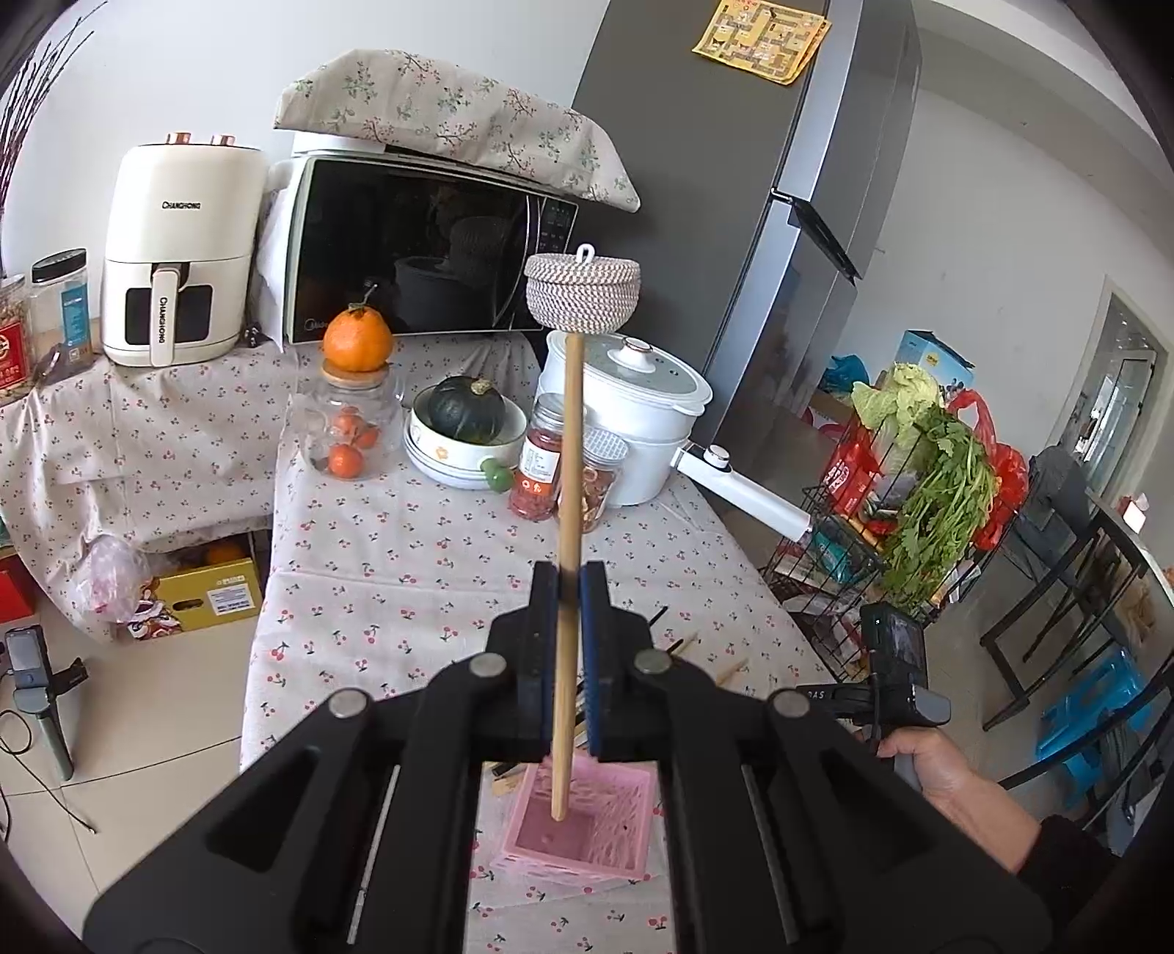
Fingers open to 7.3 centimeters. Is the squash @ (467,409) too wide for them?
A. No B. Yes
B
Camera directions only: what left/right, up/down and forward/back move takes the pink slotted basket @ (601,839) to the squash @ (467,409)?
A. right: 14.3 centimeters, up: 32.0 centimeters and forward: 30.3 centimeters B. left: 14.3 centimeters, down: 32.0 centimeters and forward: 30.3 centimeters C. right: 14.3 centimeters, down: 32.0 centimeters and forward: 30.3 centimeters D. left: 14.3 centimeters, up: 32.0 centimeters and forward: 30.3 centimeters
D
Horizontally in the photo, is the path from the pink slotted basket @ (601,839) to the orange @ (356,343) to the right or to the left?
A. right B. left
B
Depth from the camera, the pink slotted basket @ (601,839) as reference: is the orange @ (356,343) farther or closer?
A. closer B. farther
B
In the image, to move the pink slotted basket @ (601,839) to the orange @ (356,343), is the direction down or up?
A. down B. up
B
